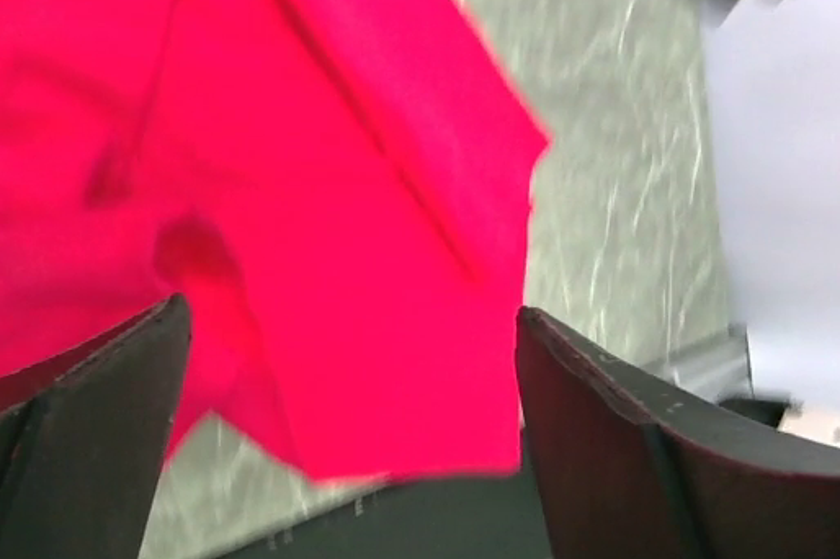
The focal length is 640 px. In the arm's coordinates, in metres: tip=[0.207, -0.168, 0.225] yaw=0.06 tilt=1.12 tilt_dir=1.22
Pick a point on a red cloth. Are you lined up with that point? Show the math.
Red cloth: pixel (156, 72)
Where the gripper would land, going straight down: (102, 305)
Error right in the picture ~ 0.024 m
Error up in the picture ~ 0.123 m
Picture right, in the arm's axes = (cos(yaw), sin(yaw)) = (cos(0.06), sin(0.06)) = (0.998, 0.060)
Picture up, in the arm's axes = (-sin(yaw), cos(yaw)) = (-0.060, 0.998)
Move = error right * picture right + error up * picture up = 0.024 * (0.998, 0.060) + 0.123 * (-0.060, 0.998) = (0.017, 0.124) m
Target = tip + move = (0.207, -0.168) + (0.017, 0.124) = (0.224, -0.044) m
Length of the move = sqrt(0.017**2 + 0.124**2) = 0.125 m
Lined up (within 0.02 m)? 0.125 >= 0.02, so no
